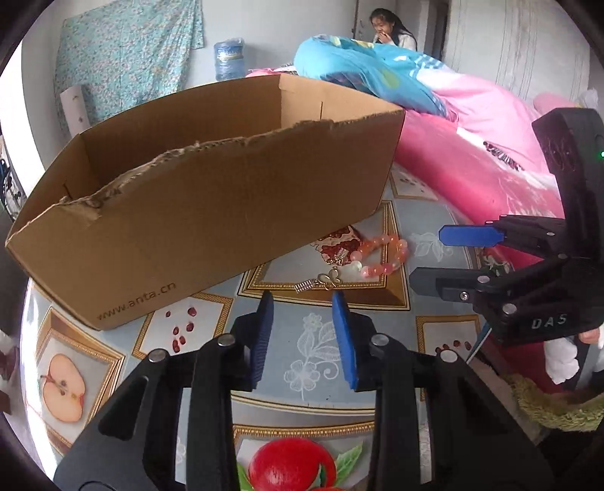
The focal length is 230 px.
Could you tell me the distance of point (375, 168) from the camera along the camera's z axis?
0.183 m

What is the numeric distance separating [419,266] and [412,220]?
59 mm

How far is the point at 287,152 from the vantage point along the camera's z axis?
125 mm

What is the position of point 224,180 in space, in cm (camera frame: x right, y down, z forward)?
(-4.2, -3.2, 11.4)

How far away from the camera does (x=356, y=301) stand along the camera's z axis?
0.550 feet

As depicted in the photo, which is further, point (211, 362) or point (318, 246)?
point (318, 246)

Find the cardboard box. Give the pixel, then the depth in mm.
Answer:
(211, 204), 121 mm

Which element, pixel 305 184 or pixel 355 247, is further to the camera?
pixel 355 247

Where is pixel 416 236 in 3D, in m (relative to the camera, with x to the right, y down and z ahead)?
(0.114, -0.004, 0.216)

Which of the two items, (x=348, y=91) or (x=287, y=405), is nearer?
(x=287, y=405)

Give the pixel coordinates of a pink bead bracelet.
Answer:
(381,253)

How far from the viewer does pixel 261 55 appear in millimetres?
1548

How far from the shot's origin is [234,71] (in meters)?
1.436

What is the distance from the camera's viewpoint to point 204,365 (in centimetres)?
6.2

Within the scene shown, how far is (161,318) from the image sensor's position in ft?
0.479

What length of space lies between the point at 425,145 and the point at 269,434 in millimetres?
414

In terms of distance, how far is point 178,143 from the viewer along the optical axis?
0.264m

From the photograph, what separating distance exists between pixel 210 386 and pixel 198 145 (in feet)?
0.320

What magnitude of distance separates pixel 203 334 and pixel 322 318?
0.086 metres
